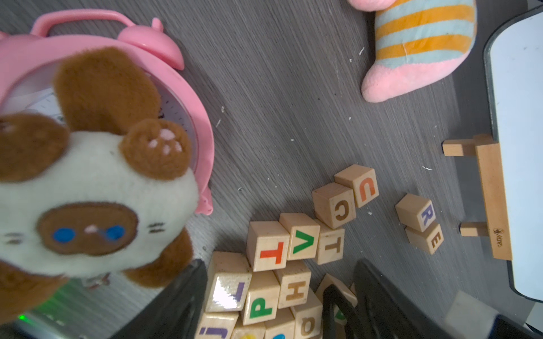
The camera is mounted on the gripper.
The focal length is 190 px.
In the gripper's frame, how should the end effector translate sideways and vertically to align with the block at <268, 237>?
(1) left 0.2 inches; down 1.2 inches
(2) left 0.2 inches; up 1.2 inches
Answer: (1)
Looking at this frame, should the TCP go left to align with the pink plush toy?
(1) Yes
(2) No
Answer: (2)
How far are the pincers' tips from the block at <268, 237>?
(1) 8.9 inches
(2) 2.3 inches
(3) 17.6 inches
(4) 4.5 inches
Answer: (2)
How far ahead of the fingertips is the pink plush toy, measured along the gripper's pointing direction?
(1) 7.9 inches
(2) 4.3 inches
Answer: (2)
